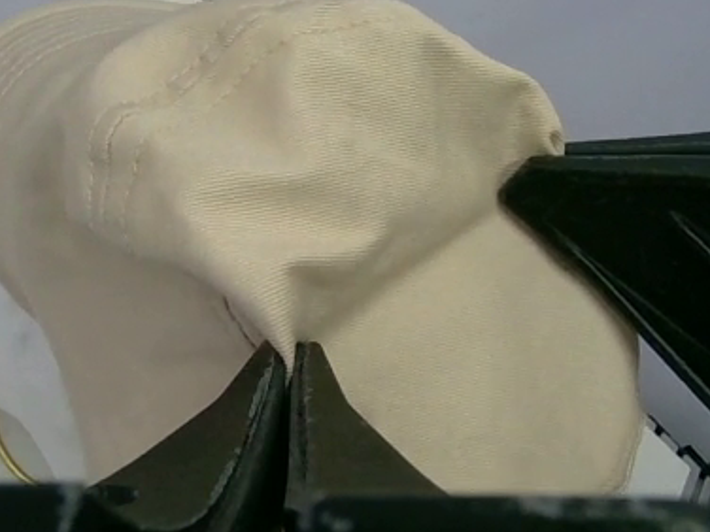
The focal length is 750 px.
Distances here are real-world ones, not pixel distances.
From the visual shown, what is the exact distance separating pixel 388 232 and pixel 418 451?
46 millimetres

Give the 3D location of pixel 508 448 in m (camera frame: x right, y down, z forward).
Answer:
(0.033, 0.039, 0.161)

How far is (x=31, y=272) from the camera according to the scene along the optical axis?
0.545 feet

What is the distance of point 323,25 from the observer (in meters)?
0.145

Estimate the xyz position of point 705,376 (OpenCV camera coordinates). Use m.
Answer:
(0.079, 0.025, 0.171)

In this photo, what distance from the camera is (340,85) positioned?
0.144 metres

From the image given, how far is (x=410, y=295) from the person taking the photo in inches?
6.31

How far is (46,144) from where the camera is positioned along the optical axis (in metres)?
0.154

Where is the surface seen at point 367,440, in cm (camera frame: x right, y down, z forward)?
(0.1, 2.2, 9.3)

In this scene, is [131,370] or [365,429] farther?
[131,370]

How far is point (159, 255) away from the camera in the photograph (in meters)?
0.136

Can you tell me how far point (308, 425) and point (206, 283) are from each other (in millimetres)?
44

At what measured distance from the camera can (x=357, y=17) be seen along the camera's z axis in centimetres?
14.8

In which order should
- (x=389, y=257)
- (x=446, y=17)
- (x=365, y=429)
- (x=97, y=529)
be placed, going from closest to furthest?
(x=97, y=529), (x=365, y=429), (x=389, y=257), (x=446, y=17)

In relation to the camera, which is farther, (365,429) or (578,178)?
(578,178)

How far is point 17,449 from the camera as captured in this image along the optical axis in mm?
441

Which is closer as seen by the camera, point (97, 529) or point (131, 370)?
point (97, 529)

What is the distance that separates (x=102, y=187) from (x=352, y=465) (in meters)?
0.081

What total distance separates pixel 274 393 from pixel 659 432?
715 millimetres

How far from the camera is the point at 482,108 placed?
0.165 meters

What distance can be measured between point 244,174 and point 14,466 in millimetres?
380

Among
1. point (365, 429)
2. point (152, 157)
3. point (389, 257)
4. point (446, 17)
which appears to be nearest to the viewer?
point (365, 429)

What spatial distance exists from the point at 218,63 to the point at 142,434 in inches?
3.20
